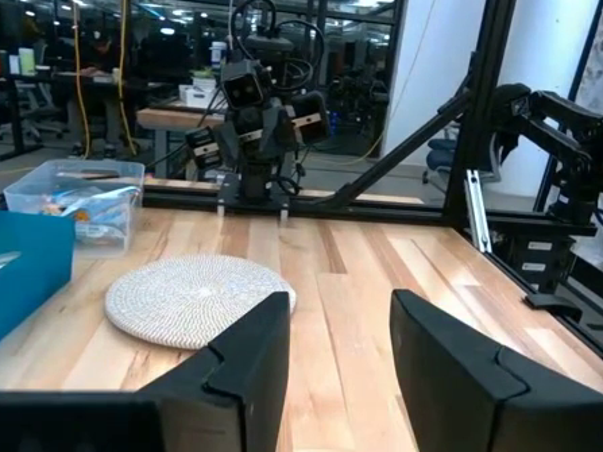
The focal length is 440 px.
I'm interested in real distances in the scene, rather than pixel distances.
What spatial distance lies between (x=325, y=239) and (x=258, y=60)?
27.7 cm

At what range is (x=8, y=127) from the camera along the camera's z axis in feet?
13.311

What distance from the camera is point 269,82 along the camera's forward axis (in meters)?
0.563

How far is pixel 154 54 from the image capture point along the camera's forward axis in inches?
142.40

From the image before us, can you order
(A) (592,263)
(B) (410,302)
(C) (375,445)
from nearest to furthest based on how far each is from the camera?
(B) (410,302) < (C) (375,445) < (A) (592,263)

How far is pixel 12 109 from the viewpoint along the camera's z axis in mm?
3750

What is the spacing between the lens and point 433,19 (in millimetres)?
3654

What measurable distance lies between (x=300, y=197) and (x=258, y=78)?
0.284 m

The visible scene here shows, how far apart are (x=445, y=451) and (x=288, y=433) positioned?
26.5 centimetres

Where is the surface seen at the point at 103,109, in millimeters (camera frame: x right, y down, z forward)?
(-1666, -973, 3687)

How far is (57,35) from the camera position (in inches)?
140.14

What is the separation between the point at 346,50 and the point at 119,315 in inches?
145.29

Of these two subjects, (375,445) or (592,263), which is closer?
(375,445)

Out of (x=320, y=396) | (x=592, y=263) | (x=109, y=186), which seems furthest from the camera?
(x=592, y=263)

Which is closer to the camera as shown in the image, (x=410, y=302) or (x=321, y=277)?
(x=410, y=302)

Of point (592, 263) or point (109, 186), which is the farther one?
point (592, 263)

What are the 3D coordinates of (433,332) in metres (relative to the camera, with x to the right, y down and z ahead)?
(0.024, 0.020, 0.080)

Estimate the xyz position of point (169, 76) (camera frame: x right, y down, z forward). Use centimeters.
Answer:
(-110.4, -124.9, 367.5)

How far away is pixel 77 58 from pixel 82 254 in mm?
3589

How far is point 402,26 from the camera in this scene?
3.652 meters

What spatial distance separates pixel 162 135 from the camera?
2.162m

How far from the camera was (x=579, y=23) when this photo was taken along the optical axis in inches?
113.97

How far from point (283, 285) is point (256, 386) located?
447 millimetres
